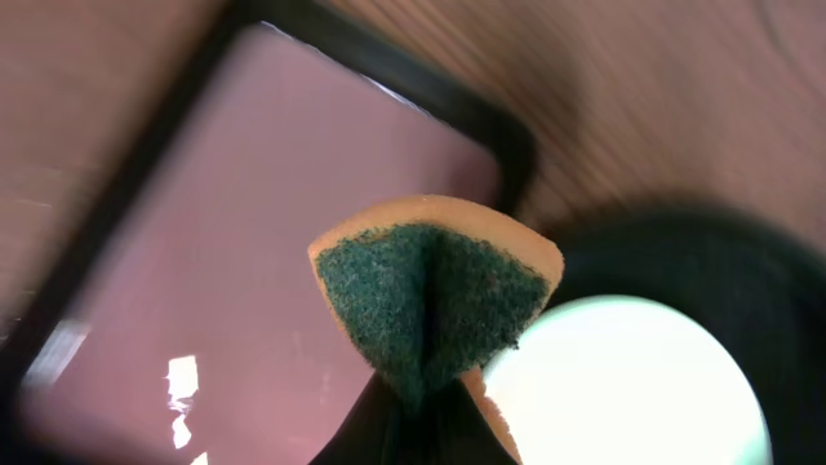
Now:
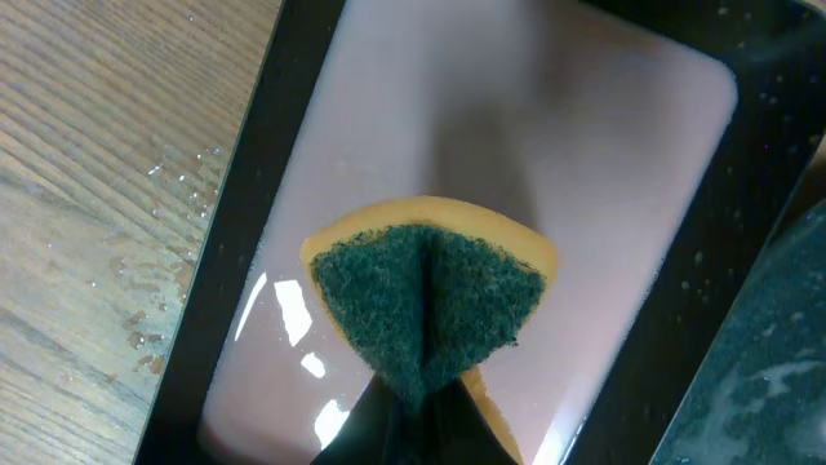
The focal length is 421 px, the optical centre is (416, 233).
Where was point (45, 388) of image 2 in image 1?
out of view
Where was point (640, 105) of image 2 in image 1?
[429, 166]
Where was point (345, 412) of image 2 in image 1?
[165, 397]
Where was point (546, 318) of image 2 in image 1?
hidden
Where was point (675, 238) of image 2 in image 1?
hidden
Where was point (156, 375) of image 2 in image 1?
out of view
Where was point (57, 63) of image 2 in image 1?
out of view
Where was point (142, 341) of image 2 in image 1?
out of view
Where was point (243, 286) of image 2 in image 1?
[90, 270]
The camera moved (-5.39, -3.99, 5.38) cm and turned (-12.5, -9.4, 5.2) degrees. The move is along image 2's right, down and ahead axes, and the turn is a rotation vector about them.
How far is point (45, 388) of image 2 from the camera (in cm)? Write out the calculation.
Match in image 1: out of view, so can't triangulate
Estimated depth ≈ 19.9 cm
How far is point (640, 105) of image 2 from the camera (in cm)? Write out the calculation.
Match in image 1: (429, 166)
Lens distortion: small
With the camera's turn undone = (429, 166) rotated by (12.5, 9.4, -5.2) degrees = (491, 60)
Disparity in x = 491 - 640 = -149 px
Pixels from centre = 491 - 416 = 75 px
Depth = (focal length · move right - pixels from centre · move ahead) / disparity = (421 · (-5.39) - 75 · 5.38) / (-149) = (-2269.19 - 403.5) / (-149) = -2672.69 / (-149) = 17.9 cm
